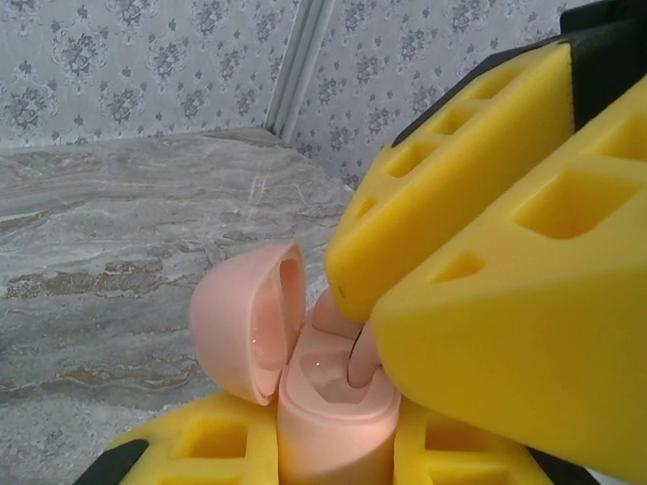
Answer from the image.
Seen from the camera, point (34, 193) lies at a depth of 410 mm.
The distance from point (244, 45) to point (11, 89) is 333 mm.
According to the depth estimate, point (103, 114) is 537 mm from the camera.
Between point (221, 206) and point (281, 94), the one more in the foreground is point (221, 206).
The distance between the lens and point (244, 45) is 656 mm.
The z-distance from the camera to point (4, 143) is 466 mm.
